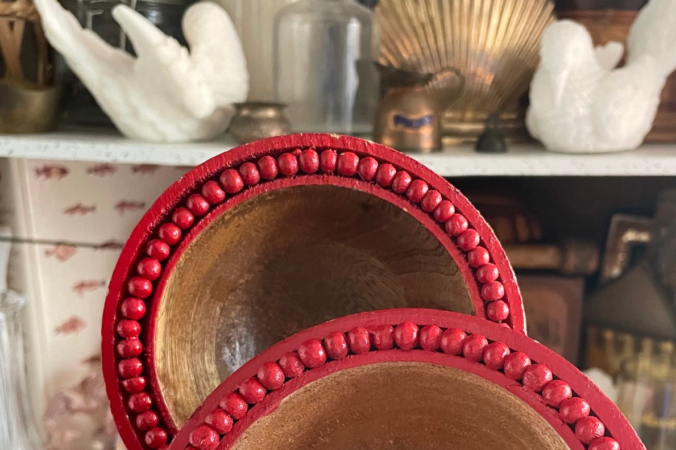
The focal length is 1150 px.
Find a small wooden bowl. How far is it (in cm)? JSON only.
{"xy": [281, 269], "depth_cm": 46.1}
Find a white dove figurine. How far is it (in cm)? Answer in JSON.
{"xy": [156, 70], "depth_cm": 63.1}
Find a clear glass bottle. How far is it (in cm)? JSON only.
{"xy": [327, 52], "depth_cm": 68.7}
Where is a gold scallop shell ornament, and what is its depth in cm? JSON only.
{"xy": [467, 25], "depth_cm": 70.1}
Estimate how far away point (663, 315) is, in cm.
77.8
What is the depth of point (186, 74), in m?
0.633
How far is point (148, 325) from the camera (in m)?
0.429
